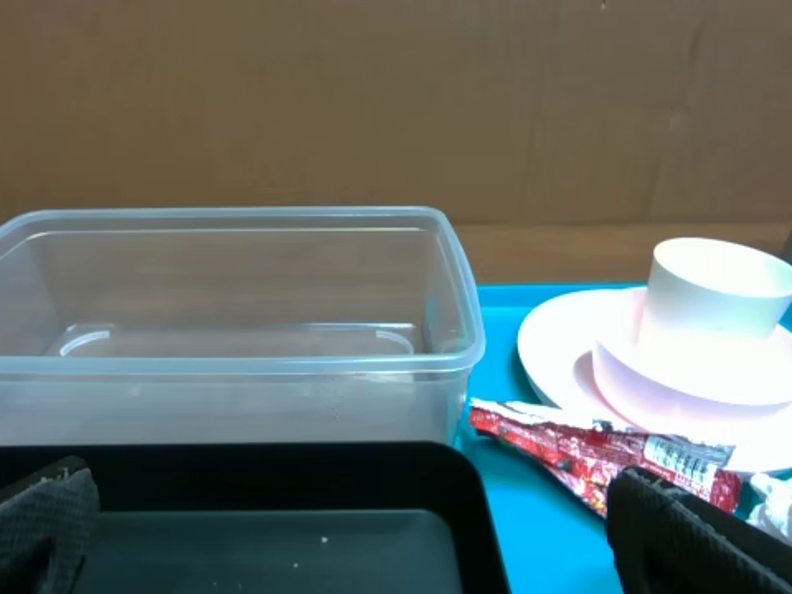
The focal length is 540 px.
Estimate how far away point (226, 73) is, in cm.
54.2
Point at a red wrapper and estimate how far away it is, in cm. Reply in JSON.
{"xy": [586, 447], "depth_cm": 28.1}
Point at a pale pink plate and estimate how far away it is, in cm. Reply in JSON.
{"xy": [779, 439], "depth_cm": 28.6}
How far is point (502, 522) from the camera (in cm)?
27.4
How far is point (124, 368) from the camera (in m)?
0.244
